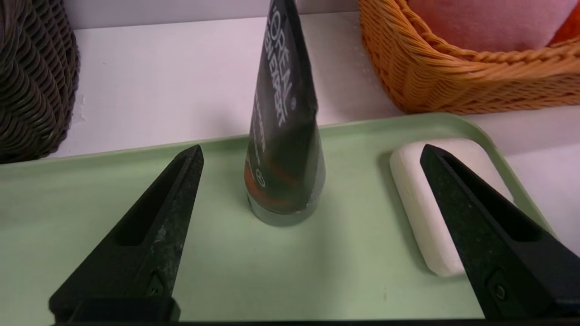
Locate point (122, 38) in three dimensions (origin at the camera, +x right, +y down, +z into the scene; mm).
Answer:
(-161, -119, 282)

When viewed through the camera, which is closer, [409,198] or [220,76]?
[409,198]

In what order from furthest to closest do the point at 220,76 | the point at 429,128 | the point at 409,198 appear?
the point at 220,76, the point at 429,128, the point at 409,198

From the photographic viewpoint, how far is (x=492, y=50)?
23.3cm

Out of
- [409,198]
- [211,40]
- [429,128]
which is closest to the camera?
[409,198]

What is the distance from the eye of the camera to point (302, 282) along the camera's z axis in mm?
173

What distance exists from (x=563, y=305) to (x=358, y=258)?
12.6cm

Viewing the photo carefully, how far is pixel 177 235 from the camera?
0.294 feet

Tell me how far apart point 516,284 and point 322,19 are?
307mm

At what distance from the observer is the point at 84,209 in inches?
7.49

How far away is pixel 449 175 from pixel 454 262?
0.088m

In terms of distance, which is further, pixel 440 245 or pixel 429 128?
pixel 429 128

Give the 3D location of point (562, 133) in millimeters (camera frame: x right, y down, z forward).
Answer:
(232, -23, 244)

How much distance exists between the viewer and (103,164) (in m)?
0.203

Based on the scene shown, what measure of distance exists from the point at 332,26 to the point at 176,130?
19.7cm

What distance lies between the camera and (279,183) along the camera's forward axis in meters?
0.128

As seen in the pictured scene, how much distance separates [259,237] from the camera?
0.186 meters

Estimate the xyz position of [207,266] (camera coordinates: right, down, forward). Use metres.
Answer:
(-0.048, 0.064, 0.175)

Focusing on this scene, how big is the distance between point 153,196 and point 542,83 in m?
0.261

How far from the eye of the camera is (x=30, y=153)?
7.81 inches

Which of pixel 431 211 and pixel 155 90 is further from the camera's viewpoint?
pixel 155 90

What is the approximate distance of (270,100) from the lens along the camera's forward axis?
0.108 meters

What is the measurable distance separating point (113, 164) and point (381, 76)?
0.229m
